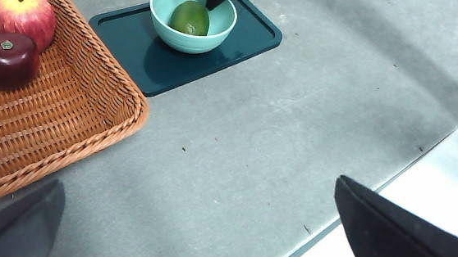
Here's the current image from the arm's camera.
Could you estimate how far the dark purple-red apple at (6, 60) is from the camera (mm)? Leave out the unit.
384
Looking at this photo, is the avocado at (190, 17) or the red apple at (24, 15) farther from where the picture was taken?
avocado
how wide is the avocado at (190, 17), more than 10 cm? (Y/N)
N
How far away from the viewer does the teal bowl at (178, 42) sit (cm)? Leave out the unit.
48.4
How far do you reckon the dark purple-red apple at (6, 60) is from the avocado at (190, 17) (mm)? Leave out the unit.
230
